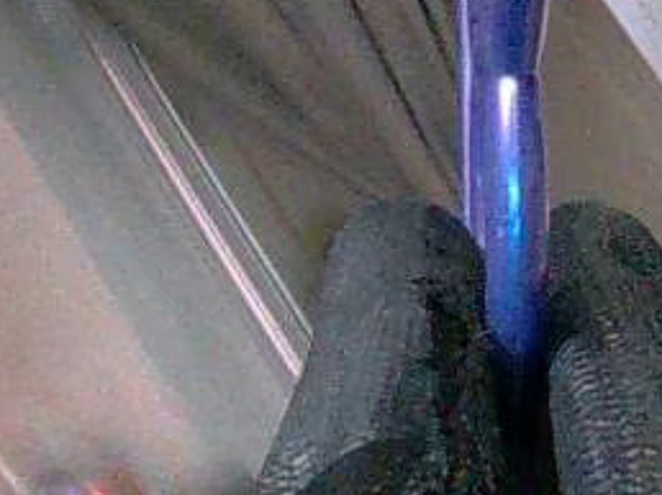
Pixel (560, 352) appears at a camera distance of 73 mm.
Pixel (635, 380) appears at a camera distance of 68 mm.
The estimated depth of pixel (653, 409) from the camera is 66 mm.
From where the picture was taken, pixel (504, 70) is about 78 mm away.
